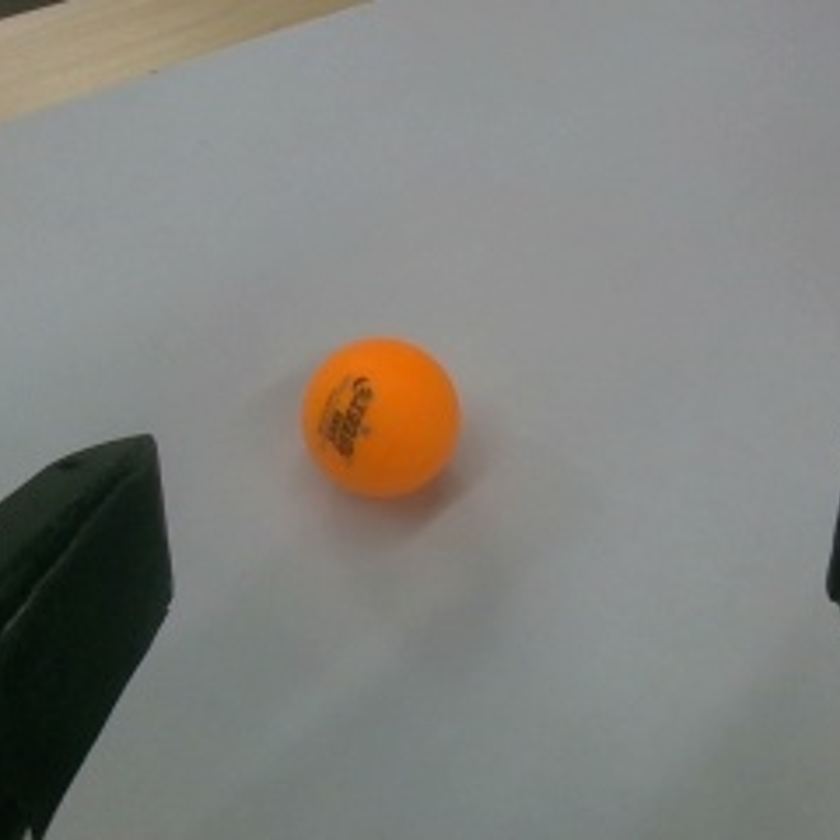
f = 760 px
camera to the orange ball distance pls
6.9 inches.
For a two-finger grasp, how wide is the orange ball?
1.5 inches.
